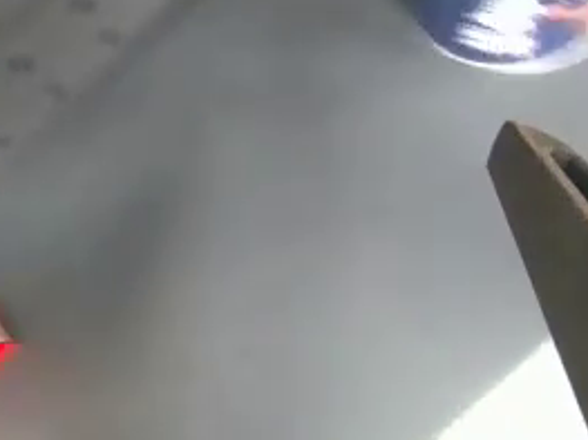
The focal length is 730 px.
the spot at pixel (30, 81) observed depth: 204 millimeters.
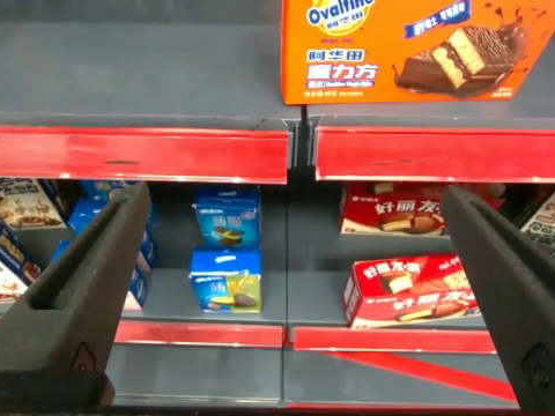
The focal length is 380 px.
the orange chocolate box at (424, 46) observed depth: 249 millimeters.
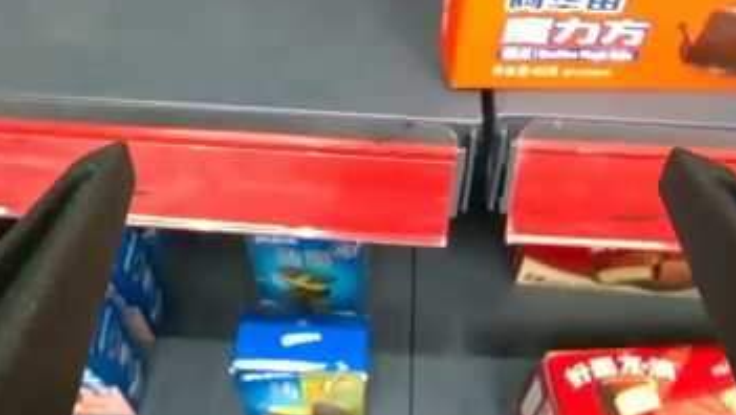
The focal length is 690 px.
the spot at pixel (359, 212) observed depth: 255 millimeters.
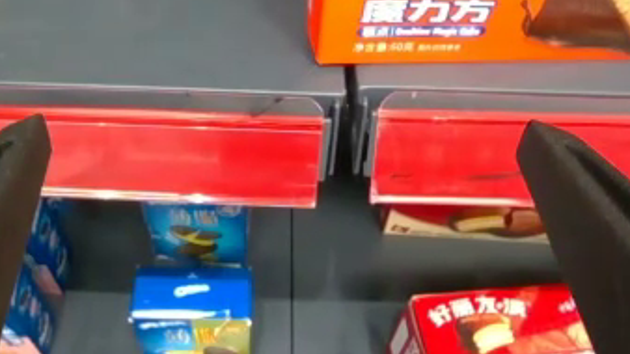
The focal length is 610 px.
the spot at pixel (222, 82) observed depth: 244 millimeters.
